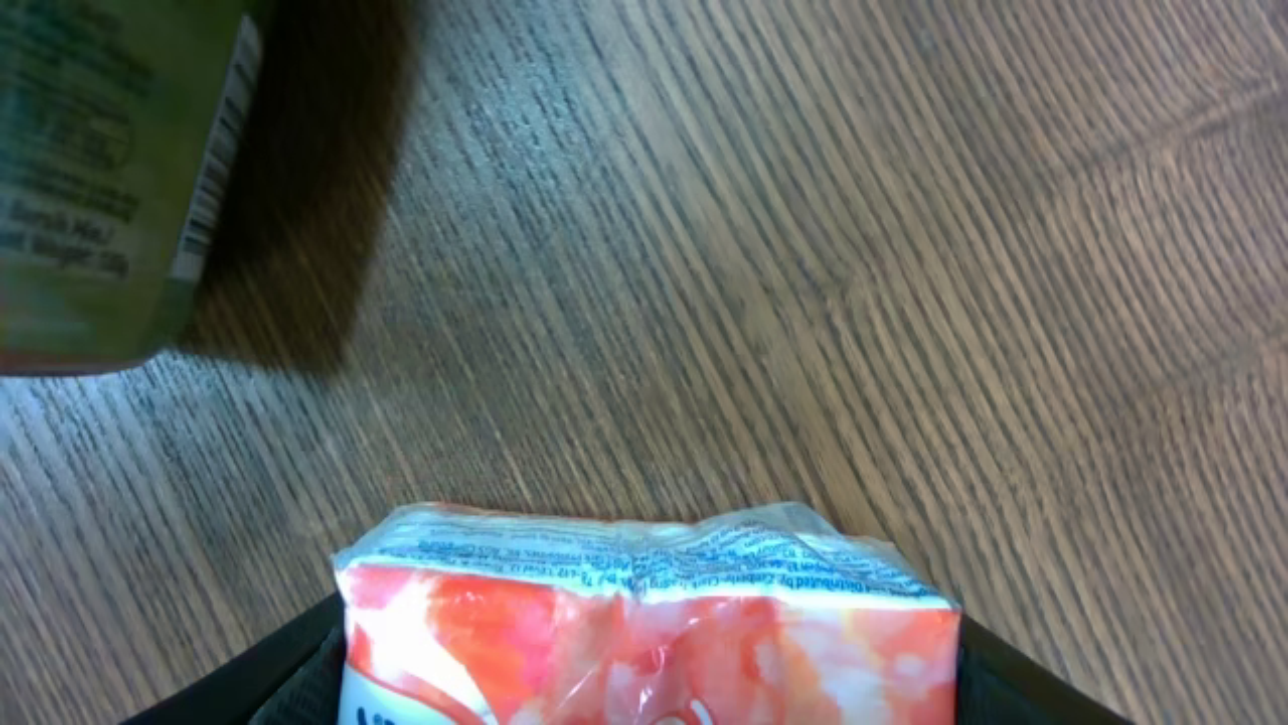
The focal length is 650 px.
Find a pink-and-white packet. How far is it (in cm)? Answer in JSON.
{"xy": [645, 617], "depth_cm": 6.7}
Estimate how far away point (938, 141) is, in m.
0.101
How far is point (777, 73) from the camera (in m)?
0.101
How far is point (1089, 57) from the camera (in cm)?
10.2
